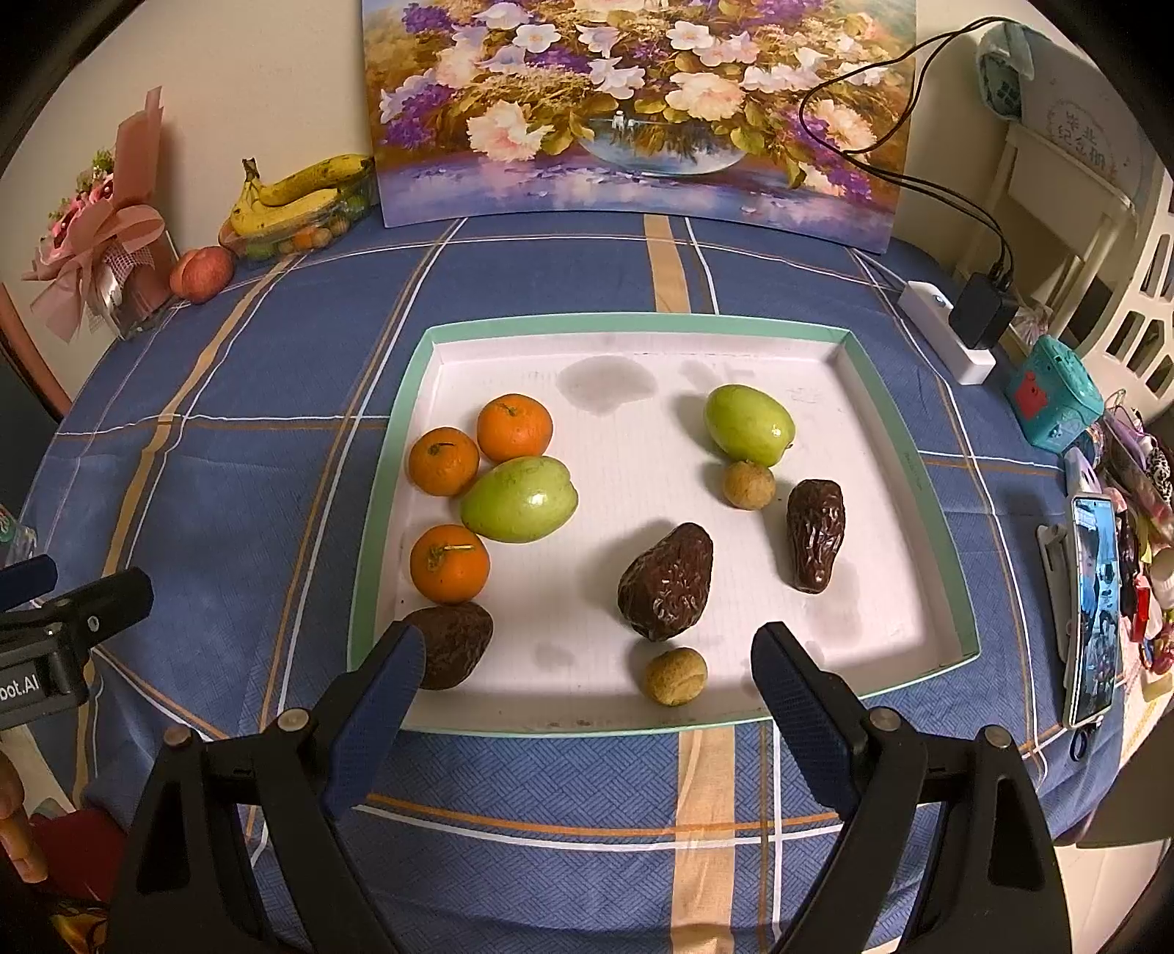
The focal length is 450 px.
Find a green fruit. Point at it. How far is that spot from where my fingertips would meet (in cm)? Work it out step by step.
Where the fingertips would meet: pixel (588, 627), depth ≈ 12.9 cm
Green fruit: pixel (523, 498), depth ≈ 18.8 cm
Forward = object depth − fingertip depth = 18.8 − 12.9 = 5.9 cm
Right of the fingertips ≈ -2.7 cm
Down from the fingertips ≈ -3.9 cm
Distance = √(forward² + right² + down²) = √(5.9² + (-2.7)² + (-3.9)²) = 7.6 cm
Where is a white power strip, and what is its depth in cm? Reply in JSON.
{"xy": [923, 299], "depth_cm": 30.4}
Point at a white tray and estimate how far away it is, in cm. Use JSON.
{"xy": [621, 385], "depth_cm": 26.7}
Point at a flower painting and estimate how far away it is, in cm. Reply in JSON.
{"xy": [666, 140], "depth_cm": 33.3}
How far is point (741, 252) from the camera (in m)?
0.35
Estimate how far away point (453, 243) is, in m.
0.37
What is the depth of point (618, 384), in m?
0.27
